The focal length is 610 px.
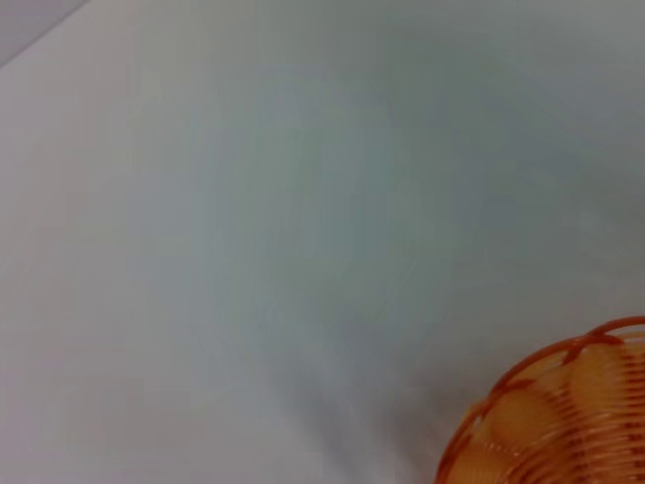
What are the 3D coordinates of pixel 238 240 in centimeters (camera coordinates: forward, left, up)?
(25.2, 3.2, 0.2)

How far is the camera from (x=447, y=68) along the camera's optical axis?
0.278 m

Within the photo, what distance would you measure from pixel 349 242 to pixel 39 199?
0.131 metres

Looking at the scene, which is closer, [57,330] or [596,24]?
[57,330]

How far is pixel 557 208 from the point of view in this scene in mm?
255

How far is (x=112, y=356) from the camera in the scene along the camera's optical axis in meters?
0.238

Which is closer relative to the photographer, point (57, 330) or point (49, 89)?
point (57, 330)

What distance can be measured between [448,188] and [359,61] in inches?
2.87

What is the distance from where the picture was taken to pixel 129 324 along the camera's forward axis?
242 mm

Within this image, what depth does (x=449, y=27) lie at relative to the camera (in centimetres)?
28.5

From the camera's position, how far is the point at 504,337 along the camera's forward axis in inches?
9.37

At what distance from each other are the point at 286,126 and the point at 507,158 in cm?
9.6

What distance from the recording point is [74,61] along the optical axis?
0.282m

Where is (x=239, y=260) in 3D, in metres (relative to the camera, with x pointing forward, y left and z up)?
(0.249, 0.031, -0.006)

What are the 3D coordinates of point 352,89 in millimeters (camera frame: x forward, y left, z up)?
(275, -16, 70)

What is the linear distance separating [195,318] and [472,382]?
0.109 meters

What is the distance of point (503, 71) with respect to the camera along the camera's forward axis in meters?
0.277

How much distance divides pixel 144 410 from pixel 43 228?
8.8 centimetres

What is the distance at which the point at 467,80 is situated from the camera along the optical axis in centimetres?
27.6

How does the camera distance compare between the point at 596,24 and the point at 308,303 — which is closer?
the point at 308,303

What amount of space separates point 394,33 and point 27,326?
202 mm
